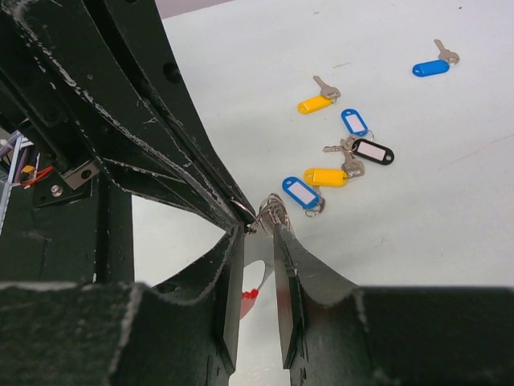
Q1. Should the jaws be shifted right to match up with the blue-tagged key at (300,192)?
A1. Yes.

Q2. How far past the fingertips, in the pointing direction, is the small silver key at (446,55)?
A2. Approx. 0.337m.

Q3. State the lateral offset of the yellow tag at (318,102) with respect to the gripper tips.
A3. 0.077m to the right.

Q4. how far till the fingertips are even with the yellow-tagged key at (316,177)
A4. Approx. 0.156m.

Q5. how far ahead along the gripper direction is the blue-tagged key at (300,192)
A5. Approx. 0.139m.

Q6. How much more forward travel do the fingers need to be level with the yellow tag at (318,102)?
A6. Approx. 0.271m.

